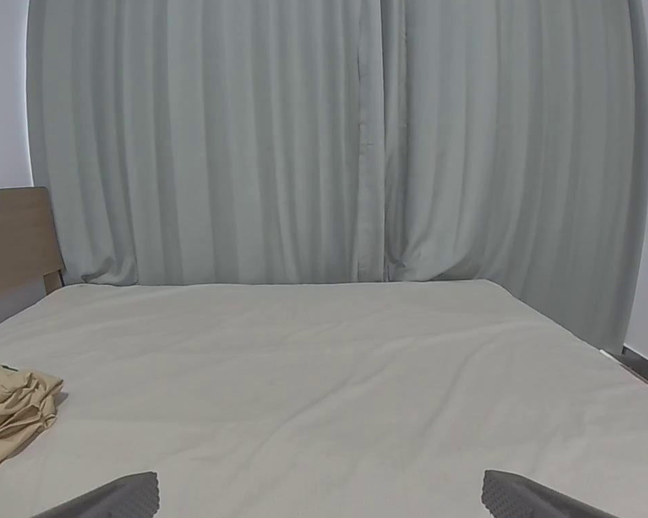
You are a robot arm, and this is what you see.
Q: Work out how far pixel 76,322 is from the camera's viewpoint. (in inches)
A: 39.7 inches.
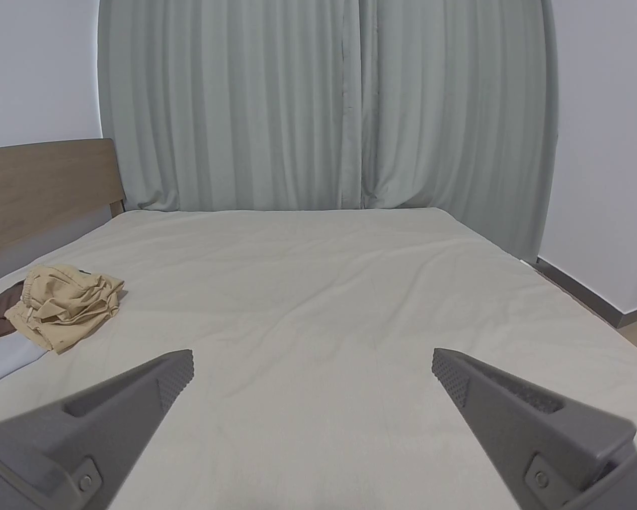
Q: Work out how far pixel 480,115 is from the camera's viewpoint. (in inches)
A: 47.6 inches.
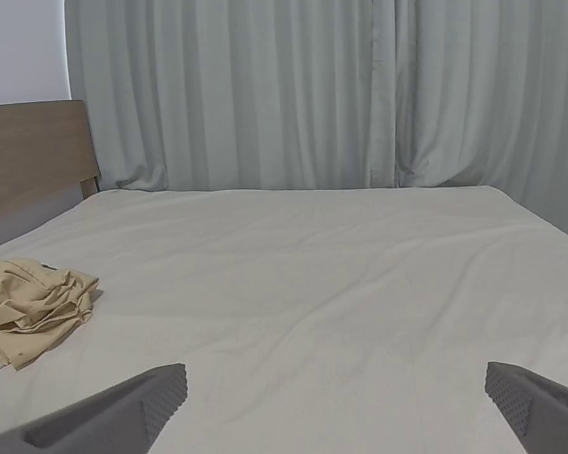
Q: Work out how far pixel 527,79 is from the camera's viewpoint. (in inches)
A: 43.3 inches.
